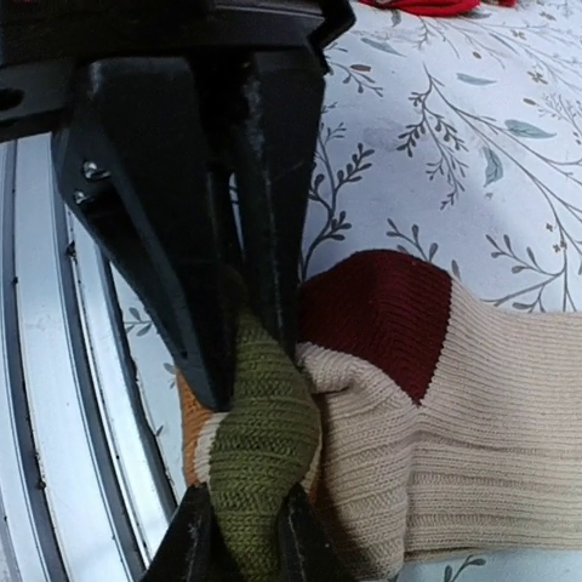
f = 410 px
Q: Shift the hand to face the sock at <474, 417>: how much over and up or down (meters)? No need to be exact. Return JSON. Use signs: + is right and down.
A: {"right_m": 0.07, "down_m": -0.01}
